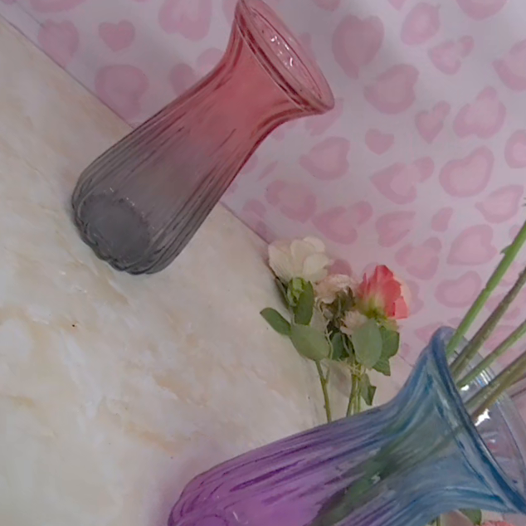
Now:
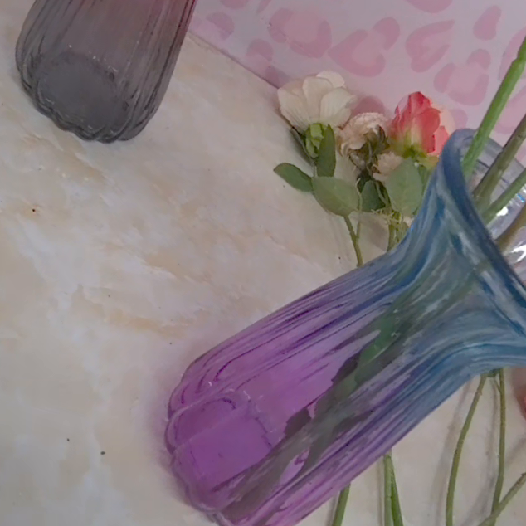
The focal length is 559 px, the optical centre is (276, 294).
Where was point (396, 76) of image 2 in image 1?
[365, 247]
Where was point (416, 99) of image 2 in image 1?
[381, 270]
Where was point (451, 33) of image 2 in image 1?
[413, 221]
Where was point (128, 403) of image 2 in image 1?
[134, 508]
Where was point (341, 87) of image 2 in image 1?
[322, 251]
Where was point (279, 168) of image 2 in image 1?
[264, 312]
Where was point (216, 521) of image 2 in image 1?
out of view
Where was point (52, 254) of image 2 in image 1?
[85, 366]
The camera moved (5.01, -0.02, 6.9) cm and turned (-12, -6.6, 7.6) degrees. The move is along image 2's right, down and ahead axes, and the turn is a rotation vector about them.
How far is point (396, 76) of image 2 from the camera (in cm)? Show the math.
In image 1: (365, 247)
Lens distortion: small, but non-square pixels can throw off triangulation
Depth by eye ≈ 68.5 cm
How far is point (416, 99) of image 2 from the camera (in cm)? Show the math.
In image 1: (381, 270)
Lens distortion: small, but non-square pixels can throw off triangulation
Depth by eye ≈ 60.9 cm
